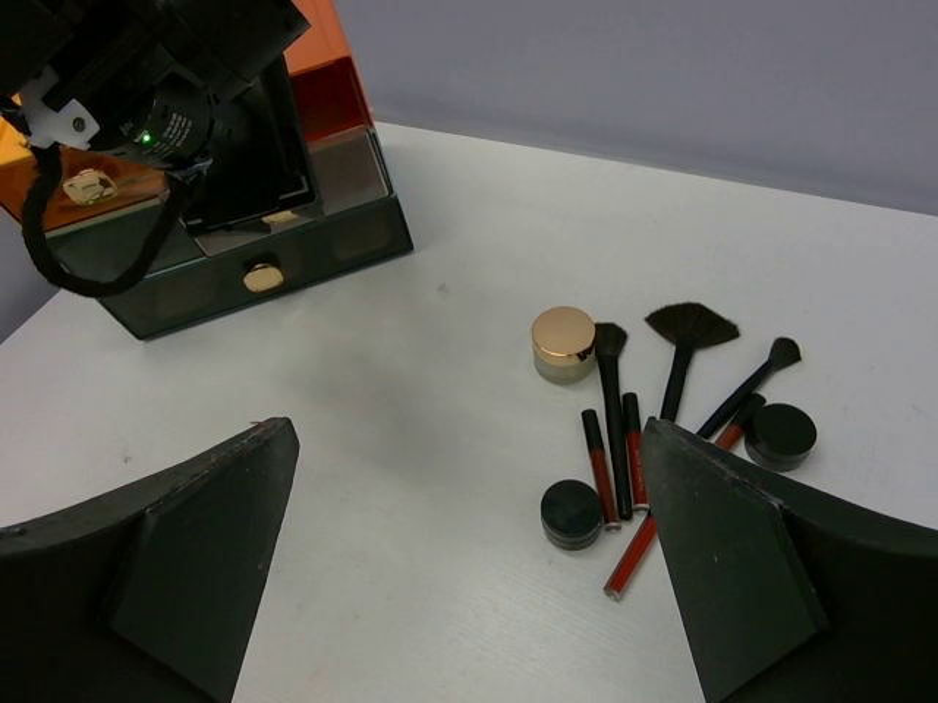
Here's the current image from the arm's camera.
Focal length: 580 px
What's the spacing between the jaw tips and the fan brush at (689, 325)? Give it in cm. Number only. 44.0
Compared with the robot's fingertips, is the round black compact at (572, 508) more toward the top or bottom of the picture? bottom
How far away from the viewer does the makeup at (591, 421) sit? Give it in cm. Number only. 48.9
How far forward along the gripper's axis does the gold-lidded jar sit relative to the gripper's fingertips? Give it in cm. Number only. 26.3
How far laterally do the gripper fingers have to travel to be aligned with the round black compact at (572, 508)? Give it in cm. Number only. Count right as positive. 7.9
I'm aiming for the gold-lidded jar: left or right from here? right
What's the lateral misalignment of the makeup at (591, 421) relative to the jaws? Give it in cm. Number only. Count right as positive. 10.6
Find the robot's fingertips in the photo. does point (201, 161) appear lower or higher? higher
